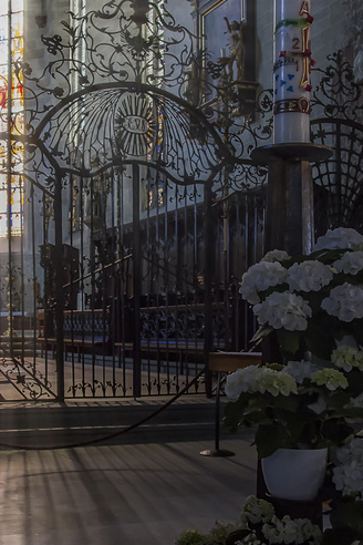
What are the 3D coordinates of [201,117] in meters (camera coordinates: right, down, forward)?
(0.19, -1.40, 8.23)

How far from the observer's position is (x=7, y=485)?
17.5ft

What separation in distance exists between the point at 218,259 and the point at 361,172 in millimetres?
2810

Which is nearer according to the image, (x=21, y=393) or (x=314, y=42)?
(x=21, y=393)

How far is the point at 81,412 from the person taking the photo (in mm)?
7309

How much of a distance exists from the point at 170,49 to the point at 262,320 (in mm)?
13207

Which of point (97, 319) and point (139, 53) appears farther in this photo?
point (97, 319)

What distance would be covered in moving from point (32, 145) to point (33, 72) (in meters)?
13.9

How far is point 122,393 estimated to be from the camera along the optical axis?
8.62 meters

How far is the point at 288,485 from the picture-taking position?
7.72 ft

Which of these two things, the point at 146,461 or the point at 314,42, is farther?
the point at 314,42

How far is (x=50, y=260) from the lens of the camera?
9689mm

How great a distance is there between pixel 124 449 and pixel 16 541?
9.23 ft

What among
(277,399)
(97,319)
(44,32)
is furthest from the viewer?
(44,32)

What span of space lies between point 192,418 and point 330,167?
10.3ft

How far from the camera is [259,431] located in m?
2.24

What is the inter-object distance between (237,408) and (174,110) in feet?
21.6

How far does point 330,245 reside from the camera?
96.2 inches

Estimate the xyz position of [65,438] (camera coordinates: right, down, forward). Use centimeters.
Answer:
(-87, 123, 700)

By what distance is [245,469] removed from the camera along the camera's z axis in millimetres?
5988

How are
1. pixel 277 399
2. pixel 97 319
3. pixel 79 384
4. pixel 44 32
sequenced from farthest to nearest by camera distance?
pixel 44 32, pixel 97 319, pixel 79 384, pixel 277 399

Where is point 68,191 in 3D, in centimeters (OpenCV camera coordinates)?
(-223, -160, 1786)

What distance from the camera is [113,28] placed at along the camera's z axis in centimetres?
1813
